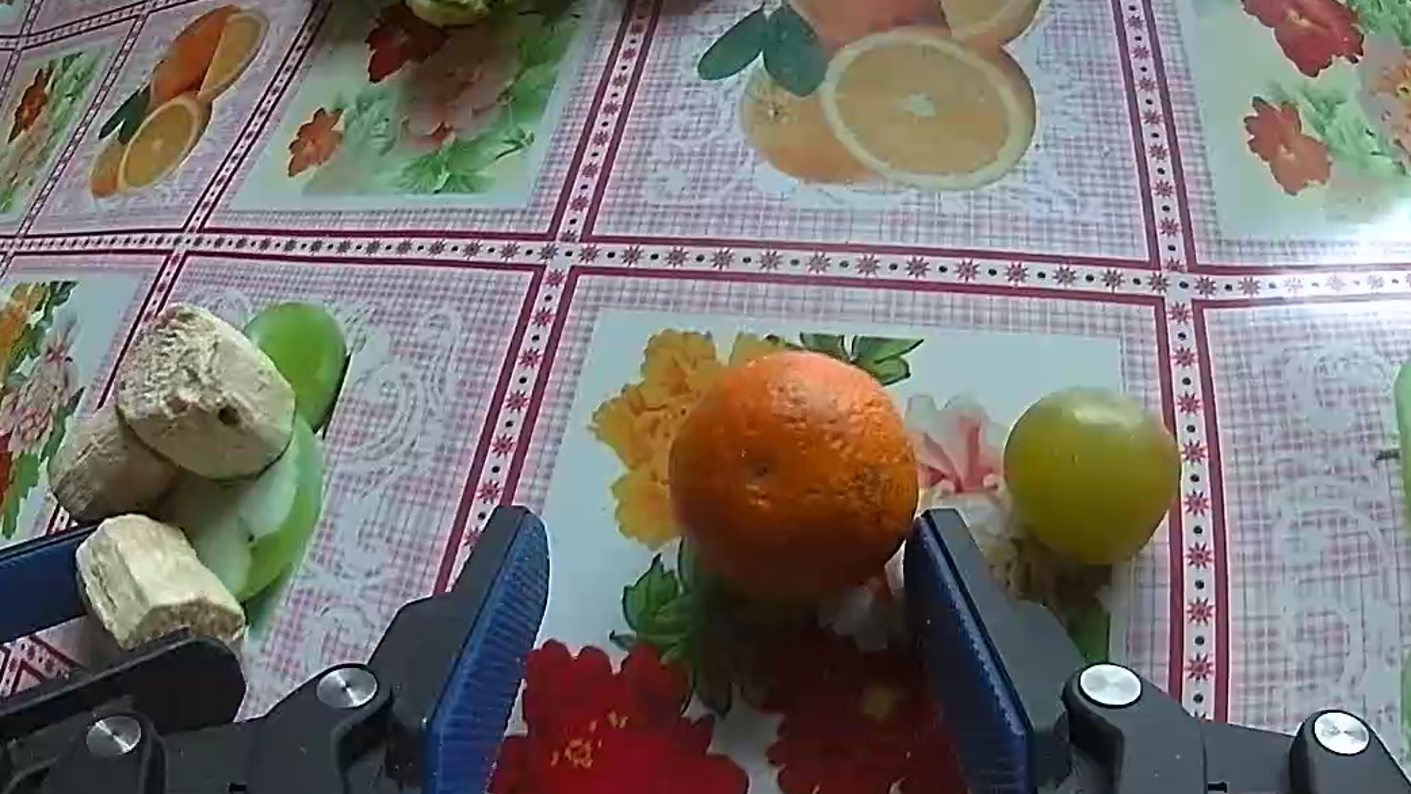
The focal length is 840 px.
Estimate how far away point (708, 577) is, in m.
0.130
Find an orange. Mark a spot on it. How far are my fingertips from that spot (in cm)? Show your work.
Where the fingertips would meet: pixel (727, 540), depth ≈ 12.9 cm
Orange: pixel (792, 469), depth ≈ 10.6 cm
Forward = object depth - fingertip depth = 10.6 - 12.9 = -2.3 cm
Right of the fingertips ≈ 0.8 cm
Down from the fingertips ≈ -1.6 cm
Distance = √(forward² + right² + down²) = √((-2.3)² + 0.8² + (-1.6)²) = 2.9 cm
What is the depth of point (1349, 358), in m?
0.120
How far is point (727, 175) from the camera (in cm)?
17.4
